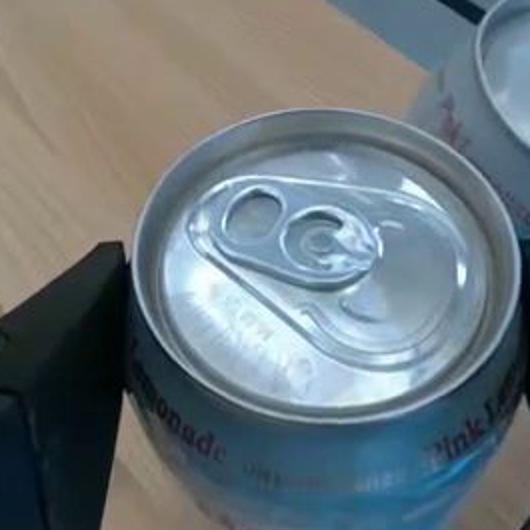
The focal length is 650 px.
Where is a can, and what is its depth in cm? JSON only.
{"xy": [327, 361], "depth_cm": 8.3}
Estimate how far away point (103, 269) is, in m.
0.10
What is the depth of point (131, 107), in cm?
26.4
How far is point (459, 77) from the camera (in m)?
0.12
